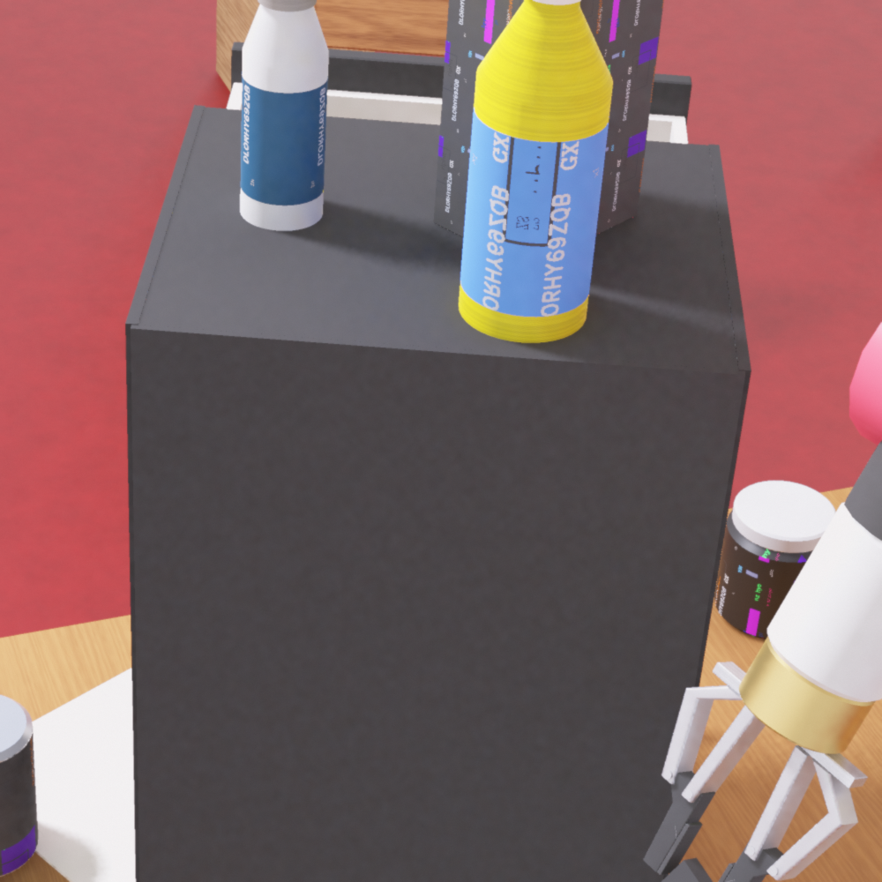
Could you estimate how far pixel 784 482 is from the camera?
1.796 m

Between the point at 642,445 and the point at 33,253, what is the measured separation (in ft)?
9.518

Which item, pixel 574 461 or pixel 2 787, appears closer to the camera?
pixel 574 461

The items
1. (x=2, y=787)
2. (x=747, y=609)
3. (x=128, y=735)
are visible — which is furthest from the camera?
(x=747, y=609)

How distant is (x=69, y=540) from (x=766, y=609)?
64.31 inches

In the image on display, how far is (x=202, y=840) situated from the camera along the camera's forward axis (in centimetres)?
127.9

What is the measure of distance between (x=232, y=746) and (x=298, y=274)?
0.275 metres

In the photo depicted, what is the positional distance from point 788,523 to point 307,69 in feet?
2.443

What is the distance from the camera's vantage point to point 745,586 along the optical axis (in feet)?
5.794

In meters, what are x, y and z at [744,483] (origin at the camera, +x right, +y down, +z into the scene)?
(0.467, 0.066, 3.426)

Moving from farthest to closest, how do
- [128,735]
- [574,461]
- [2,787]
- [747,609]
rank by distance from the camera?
[747,609]
[128,735]
[2,787]
[574,461]

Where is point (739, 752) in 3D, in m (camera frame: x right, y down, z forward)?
(0.144, 0.150, 1.074)

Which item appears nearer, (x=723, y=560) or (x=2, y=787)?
(x=2, y=787)

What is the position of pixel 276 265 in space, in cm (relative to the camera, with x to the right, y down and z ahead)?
(-8.5, -9.1, 115.4)

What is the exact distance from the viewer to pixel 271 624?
1190 millimetres

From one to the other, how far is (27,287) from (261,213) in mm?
2678

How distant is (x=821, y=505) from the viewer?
1772mm

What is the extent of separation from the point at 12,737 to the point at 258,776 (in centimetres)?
28.4

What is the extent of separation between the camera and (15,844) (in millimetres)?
1503

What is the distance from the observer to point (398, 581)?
3.841ft

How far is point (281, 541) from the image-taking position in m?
1.160

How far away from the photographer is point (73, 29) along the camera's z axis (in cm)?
468.9

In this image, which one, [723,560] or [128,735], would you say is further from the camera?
[723,560]
